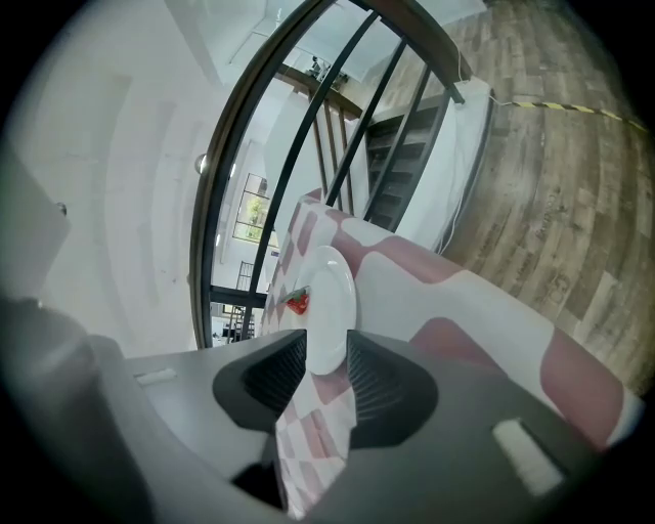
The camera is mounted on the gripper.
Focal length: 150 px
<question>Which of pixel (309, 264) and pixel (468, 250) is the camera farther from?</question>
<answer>Pixel (468, 250).</answer>
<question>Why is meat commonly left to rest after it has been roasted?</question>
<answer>Resting helps the meat retain its juices when it is carved.</answer>
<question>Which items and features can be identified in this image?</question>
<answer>Gripper, plate, strawberry, checked cloth, railing, stairs, wooden floor, window</answer>
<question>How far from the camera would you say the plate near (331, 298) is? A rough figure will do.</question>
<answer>177 mm.</answer>
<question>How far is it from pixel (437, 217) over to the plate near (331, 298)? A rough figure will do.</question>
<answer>824 mm.</answer>
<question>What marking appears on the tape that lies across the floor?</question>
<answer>The tape is marked with alternating yellow and black sections.</answer>
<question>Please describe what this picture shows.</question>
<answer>A wide-angle view past a dark gripper shows a white plate and a red strawberry on a checkered cloth, beside a dark railing with stairs beyond it.</answer>
